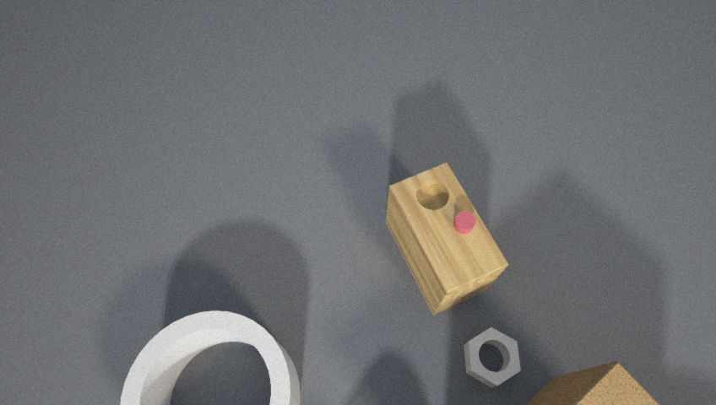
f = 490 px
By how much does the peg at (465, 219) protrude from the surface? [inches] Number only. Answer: 0.3
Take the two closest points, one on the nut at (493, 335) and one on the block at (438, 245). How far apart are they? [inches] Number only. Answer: 1.0
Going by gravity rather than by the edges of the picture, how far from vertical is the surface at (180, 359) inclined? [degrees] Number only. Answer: 0
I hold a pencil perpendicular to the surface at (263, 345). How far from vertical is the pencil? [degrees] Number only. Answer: 0
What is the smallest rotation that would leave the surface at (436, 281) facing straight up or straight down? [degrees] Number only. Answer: 88
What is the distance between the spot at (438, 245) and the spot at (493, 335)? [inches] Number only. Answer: 3.1
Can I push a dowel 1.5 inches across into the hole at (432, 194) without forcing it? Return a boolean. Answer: False
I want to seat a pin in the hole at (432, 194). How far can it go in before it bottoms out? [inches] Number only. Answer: 0.3
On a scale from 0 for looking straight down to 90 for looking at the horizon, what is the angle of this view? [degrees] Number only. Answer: 25
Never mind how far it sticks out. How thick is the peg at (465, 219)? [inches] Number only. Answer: 0.5
